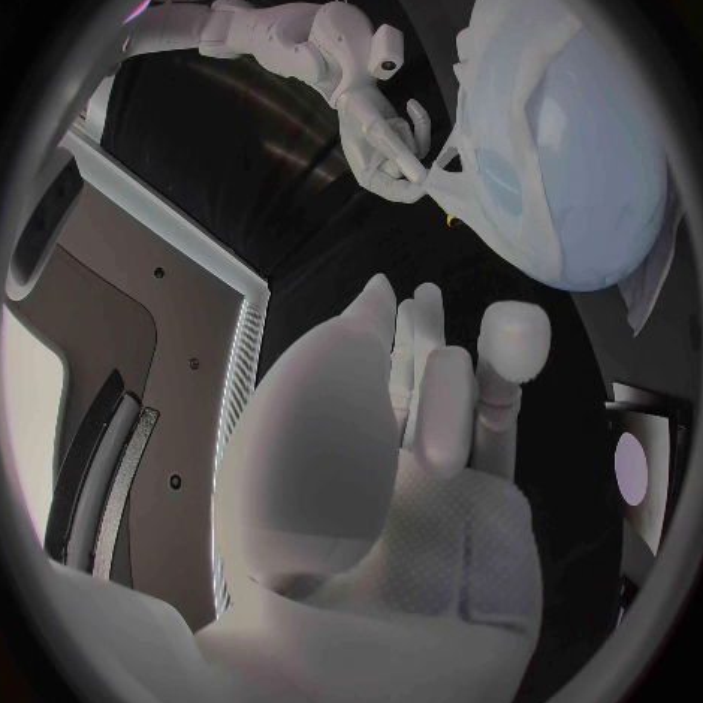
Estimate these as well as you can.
How far is pixel 246,219 from me, looking through this camera? (Unit: millimetres)
1252 mm

depth of pixel 292,153
(Unit: millimetres)
930 mm

Quick sanity check: pixel 344,201 more than 2000 mm out from the camera? (yes/no)
no

How much distance separates the camera from pixel 299,250? (Unit: millimetres)
1445 mm

From this vantage point, how far off is pixel 263,177? (Unit: millimetres)
1023 mm

Depth estimate for pixel 259,136, please. (Unit: millimetres)
825 mm

